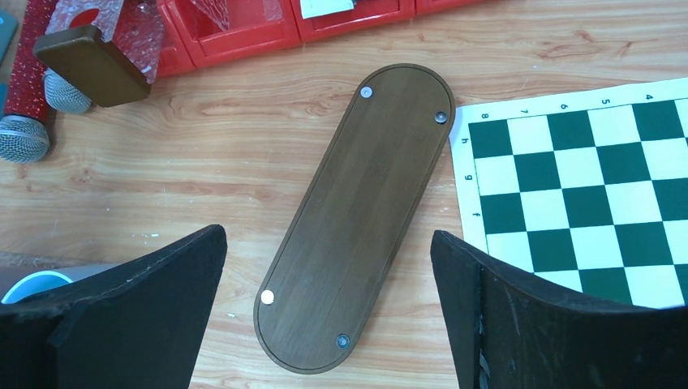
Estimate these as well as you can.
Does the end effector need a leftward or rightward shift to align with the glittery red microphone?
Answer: Left.
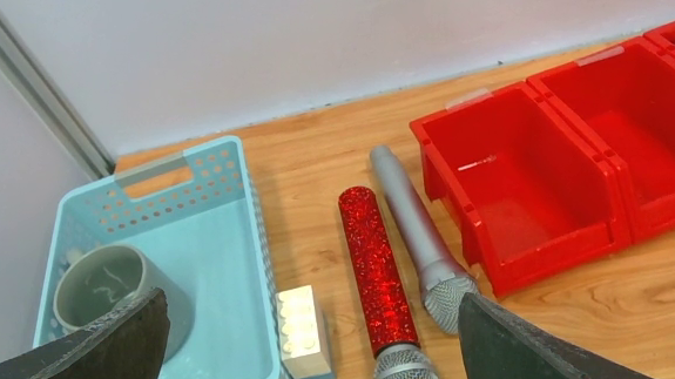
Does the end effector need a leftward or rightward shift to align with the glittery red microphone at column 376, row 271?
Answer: Right.
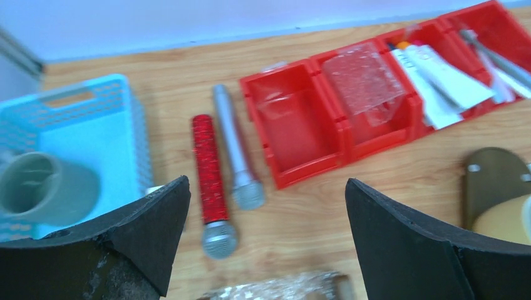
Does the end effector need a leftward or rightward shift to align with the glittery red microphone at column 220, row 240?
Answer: Left.
